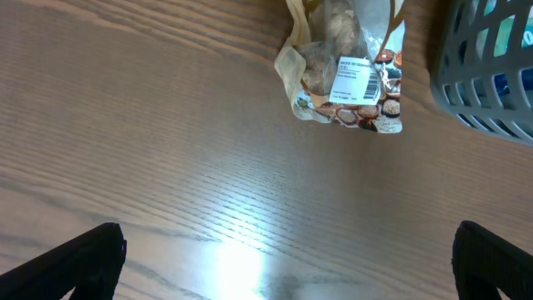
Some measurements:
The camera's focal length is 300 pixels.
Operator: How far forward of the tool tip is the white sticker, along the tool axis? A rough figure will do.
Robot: To be level with the white sticker, the gripper must still advance 18 cm.
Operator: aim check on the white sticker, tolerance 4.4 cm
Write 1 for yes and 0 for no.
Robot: 0
